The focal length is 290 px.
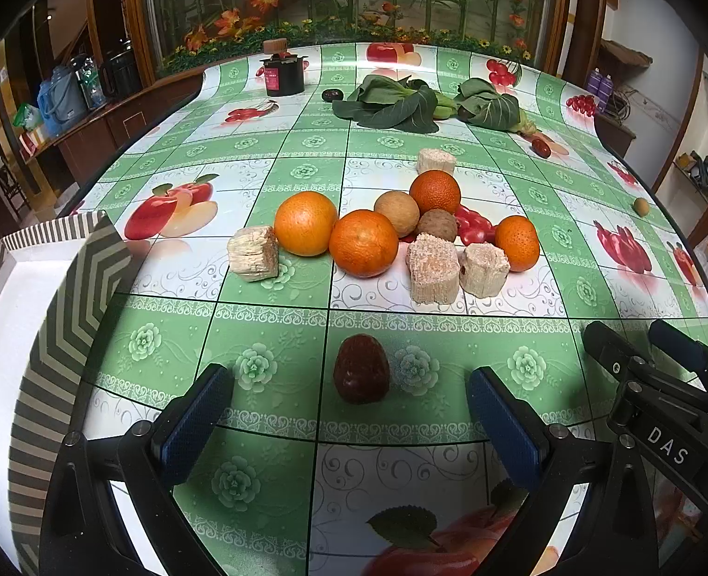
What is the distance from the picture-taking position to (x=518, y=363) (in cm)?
11.8

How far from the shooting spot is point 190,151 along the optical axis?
23.9 centimetres

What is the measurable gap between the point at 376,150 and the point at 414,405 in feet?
0.666

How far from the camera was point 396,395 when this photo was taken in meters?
0.111

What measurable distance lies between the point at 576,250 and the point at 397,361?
0.546 ft

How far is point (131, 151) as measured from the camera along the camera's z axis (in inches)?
10.15

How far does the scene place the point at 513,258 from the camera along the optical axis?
0.137 m

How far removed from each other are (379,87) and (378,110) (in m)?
0.031

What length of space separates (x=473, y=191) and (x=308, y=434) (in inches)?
7.59

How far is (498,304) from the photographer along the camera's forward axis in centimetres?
13.7

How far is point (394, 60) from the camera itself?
0.366 meters

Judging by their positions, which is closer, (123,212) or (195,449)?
(195,449)

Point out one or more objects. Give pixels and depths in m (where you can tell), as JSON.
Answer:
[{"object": "striped box", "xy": [51, 314]}, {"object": "table", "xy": [270, 314], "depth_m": 0.132}, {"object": "tablecloth", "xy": [270, 351], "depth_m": 0.121}, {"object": "dark red date", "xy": [361, 369], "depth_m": 0.104}]

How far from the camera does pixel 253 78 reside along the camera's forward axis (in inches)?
15.30

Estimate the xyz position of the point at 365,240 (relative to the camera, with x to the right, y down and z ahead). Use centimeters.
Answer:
(0.5, -2.1, 12.7)

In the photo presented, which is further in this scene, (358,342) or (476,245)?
(476,245)

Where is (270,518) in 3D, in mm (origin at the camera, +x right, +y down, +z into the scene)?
(-31, 85, 78)

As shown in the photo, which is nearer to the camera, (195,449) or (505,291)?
(195,449)
